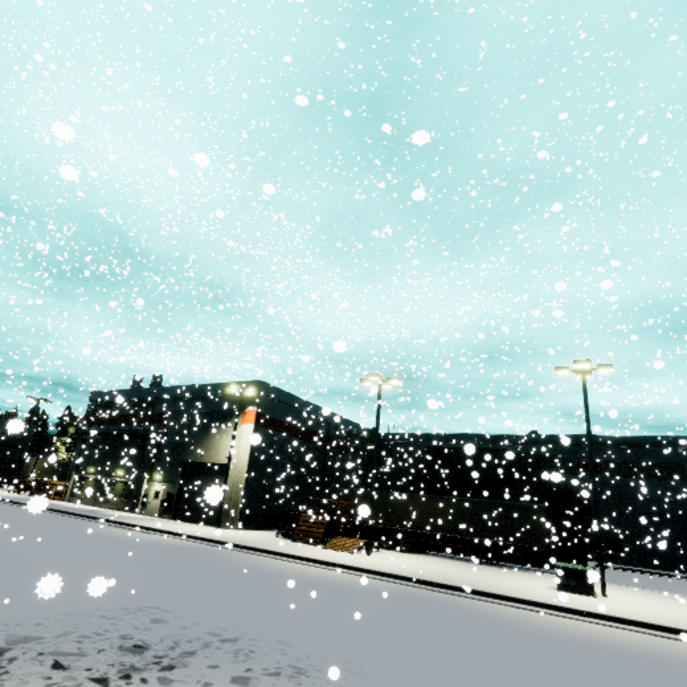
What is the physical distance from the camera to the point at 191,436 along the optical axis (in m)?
34.6

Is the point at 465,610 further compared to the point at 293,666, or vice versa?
the point at 465,610

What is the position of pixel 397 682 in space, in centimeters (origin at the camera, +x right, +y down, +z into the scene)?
(92, 584, 706)

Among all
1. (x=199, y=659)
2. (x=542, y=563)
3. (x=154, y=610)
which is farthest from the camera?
(x=542, y=563)

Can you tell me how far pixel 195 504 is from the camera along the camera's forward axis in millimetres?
32104

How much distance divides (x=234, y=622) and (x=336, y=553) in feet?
44.4

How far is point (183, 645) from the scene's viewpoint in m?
7.58

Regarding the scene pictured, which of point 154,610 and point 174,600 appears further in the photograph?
point 174,600

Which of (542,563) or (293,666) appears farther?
(542,563)

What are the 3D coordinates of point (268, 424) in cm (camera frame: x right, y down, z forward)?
(-607, 667, 3332)

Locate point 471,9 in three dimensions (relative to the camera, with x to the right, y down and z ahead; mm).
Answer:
(3618, -9382, 12517)

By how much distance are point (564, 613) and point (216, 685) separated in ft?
42.2

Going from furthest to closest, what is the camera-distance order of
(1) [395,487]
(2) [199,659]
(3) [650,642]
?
1. (1) [395,487]
2. (3) [650,642]
3. (2) [199,659]

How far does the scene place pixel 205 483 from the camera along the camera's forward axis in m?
32.4

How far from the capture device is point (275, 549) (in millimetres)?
20257

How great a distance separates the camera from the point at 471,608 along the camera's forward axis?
1364 centimetres

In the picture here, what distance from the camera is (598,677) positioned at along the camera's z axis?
8.51m

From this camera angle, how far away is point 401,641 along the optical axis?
9.33m

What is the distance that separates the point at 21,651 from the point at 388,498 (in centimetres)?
2735

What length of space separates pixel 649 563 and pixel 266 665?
4076cm

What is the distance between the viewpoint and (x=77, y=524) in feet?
78.9

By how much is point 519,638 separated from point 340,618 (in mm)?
4582

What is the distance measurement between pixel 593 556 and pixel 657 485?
8169 millimetres
